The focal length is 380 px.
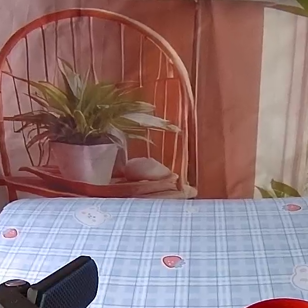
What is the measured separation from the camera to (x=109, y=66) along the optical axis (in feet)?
2.235

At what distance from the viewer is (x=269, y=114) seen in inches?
26.62

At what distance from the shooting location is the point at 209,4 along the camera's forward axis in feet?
1.981

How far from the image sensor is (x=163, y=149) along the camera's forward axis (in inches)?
29.16

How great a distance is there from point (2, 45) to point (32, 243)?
0.387 metres

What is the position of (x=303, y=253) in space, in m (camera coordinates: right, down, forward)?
(0.209, 0.141, 0.502)

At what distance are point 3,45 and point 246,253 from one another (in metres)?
0.587

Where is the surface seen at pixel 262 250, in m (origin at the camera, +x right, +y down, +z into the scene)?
(0.151, 0.137, 0.517)

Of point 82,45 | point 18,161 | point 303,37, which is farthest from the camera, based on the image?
point 18,161

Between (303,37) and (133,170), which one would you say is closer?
(303,37)

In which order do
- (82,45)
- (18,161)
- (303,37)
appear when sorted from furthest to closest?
(18,161) > (82,45) > (303,37)

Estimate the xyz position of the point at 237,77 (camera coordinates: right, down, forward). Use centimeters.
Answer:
(14.3, -13.4, 65.4)

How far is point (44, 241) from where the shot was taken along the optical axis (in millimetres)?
580

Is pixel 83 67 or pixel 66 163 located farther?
pixel 66 163

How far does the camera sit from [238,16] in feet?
1.984

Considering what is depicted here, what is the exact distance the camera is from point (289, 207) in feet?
2.005

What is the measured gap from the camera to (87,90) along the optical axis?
0.709m

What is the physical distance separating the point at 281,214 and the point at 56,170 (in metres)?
0.465

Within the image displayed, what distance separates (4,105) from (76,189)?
235mm

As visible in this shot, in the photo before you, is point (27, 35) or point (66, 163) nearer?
point (27, 35)

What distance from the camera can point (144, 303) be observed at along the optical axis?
0.451 metres

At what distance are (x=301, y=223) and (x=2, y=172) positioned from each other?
65.0 centimetres

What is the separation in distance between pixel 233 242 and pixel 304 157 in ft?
0.867
